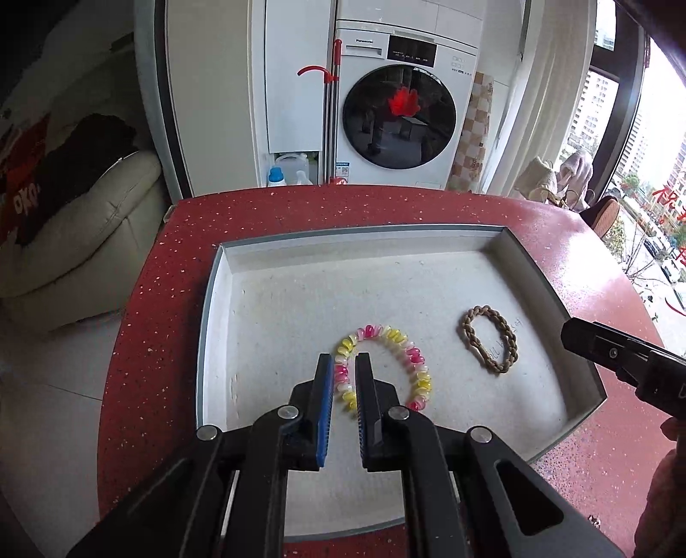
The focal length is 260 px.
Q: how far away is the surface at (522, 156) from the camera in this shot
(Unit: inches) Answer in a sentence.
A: Measured from the camera, the surface at (522, 156) is 33.7 inches away.
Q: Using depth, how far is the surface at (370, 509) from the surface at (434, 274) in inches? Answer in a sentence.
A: The distance separating the surface at (370, 509) and the surface at (434, 274) is roughly 7.8 inches.
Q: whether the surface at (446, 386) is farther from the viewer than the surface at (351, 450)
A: Yes
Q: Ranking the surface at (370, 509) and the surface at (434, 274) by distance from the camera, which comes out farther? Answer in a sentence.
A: Between the surface at (370, 509) and the surface at (434, 274), the one lying at greater depth is the surface at (434, 274).
